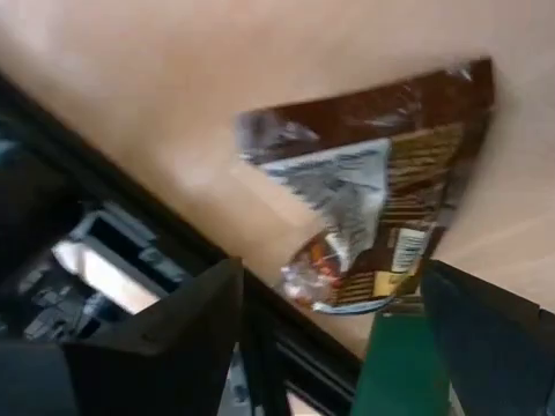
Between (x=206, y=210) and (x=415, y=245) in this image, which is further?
(x=206, y=210)

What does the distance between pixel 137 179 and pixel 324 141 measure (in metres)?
0.14

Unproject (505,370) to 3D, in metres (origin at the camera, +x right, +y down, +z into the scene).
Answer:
(0.043, 0.030, 0.068)

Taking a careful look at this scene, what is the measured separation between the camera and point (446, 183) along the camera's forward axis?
5.43 inches

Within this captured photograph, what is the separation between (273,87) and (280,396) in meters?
0.17

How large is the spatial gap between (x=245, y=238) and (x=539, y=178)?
5.92 inches

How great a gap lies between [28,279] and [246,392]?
0.13 m

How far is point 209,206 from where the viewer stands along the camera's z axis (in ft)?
0.71

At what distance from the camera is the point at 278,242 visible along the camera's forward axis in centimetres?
21.6

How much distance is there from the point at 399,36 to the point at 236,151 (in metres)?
0.09

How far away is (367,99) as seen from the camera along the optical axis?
0.389 ft

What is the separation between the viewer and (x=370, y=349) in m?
0.19

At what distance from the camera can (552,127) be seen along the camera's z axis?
119 millimetres

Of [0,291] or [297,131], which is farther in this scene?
[0,291]

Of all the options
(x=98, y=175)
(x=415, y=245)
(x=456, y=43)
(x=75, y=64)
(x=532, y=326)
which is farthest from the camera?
(x=98, y=175)

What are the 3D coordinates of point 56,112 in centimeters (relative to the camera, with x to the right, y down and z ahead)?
(-12.5, -5.4, 21.4)

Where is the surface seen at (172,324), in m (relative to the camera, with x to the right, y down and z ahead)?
(-0.019, 0.021, 0.067)

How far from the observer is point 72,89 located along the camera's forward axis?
19.7 centimetres

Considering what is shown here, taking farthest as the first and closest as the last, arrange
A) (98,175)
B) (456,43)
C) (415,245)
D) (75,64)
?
1. (98,175)
2. (75,64)
3. (415,245)
4. (456,43)

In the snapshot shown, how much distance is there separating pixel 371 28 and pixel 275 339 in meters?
0.18

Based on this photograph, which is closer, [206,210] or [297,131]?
[297,131]

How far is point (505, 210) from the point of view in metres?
0.14

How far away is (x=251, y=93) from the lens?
15.7cm
